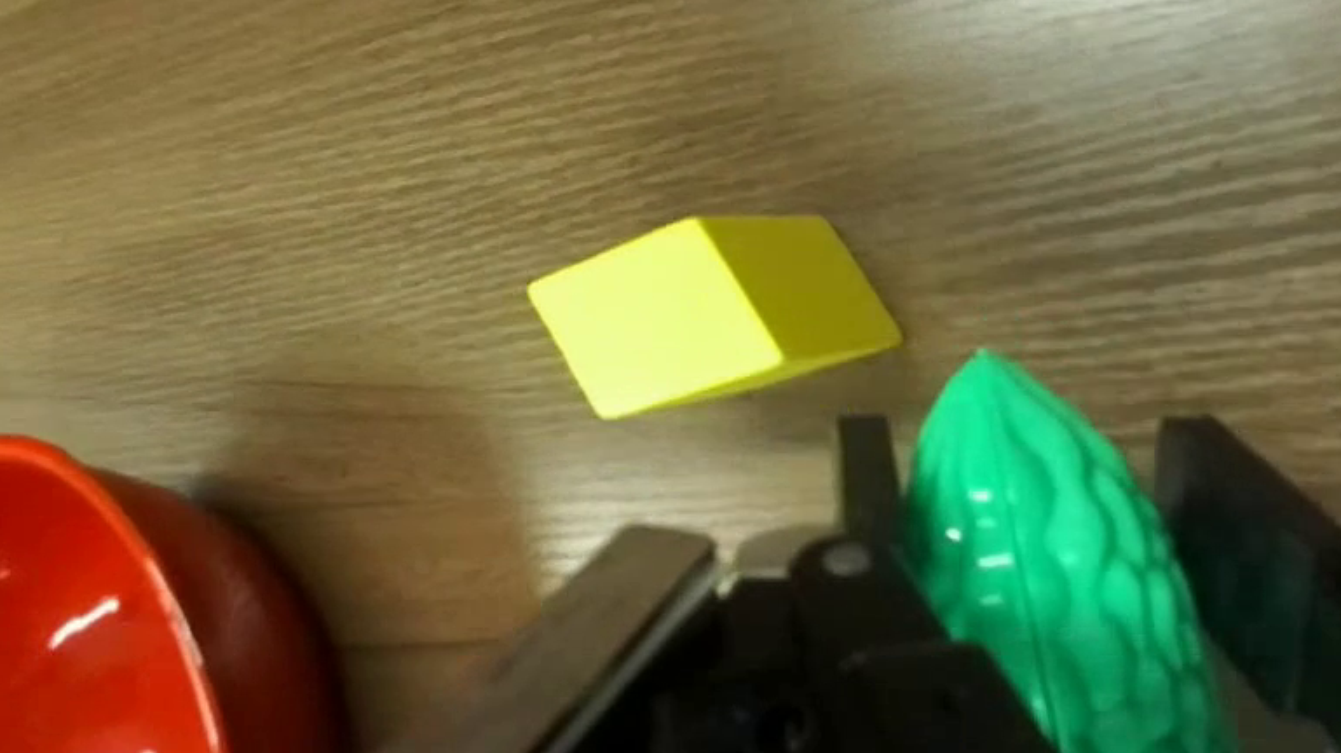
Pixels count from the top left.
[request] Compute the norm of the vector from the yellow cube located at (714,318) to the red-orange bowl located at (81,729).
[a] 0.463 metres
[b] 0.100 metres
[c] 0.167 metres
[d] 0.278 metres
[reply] d
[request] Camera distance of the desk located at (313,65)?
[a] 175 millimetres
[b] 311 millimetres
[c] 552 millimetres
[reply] b
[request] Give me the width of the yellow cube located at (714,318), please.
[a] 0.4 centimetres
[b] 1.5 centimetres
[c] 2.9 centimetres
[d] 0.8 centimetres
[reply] c
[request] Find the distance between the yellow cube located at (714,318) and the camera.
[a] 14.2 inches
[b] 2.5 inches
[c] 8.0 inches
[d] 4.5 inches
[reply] c
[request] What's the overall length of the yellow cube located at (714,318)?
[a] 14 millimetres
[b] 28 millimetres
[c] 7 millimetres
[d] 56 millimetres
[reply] d
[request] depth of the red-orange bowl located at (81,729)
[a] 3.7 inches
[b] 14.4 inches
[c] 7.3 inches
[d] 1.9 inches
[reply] b
